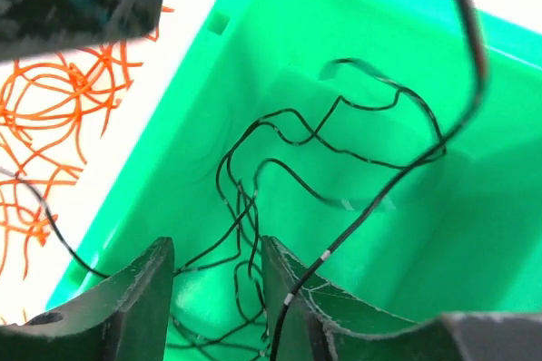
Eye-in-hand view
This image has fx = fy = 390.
To grasp the green tray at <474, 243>, the jaws have to slide right.
The green tray has a depth from the camera of 13 centimetres.
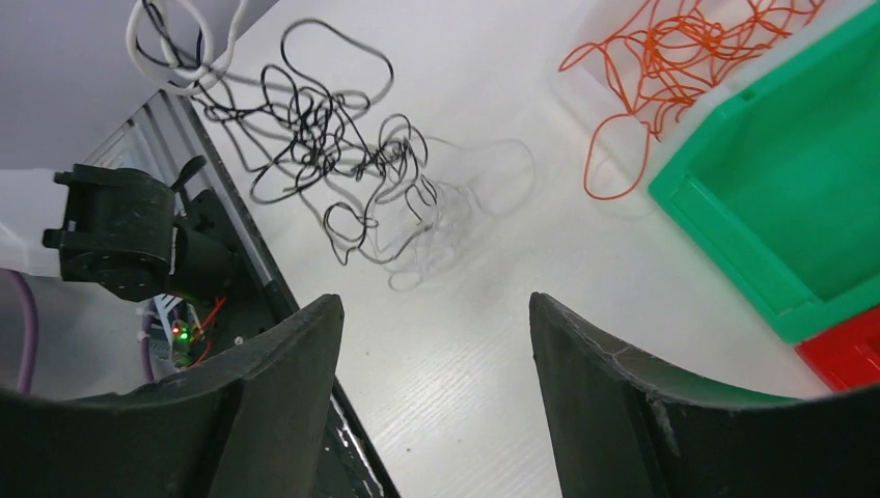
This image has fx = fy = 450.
To grasp the red plastic bin at <842, 353>, the jaws have to slide right.
The green plastic bin at <765, 186> has a depth from the camera of 29 centimetres.
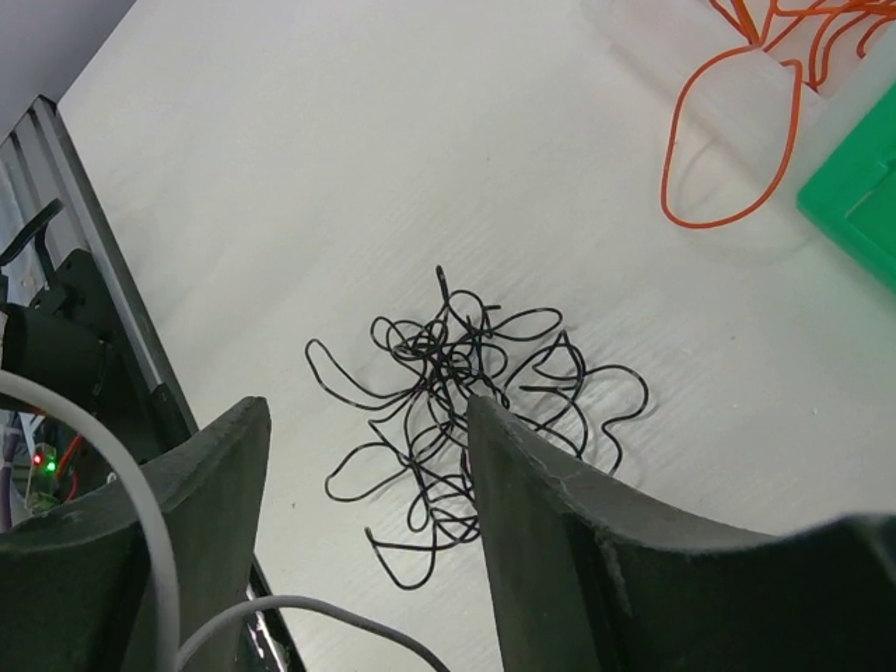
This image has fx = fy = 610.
To grasp the green tray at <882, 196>, the jaws have to slide right.
The green tray has a depth from the camera of 17 centimetres.
